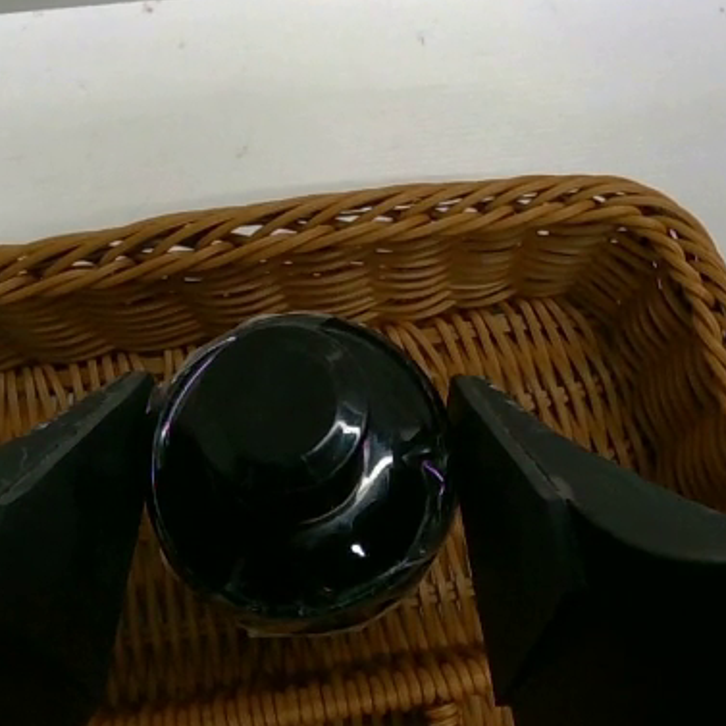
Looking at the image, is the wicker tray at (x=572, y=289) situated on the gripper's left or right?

right

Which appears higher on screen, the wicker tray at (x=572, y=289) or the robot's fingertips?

the wicker tray at (x=572, y=289)

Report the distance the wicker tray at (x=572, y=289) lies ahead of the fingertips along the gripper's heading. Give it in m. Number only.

0.083

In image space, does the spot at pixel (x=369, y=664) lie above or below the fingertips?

below

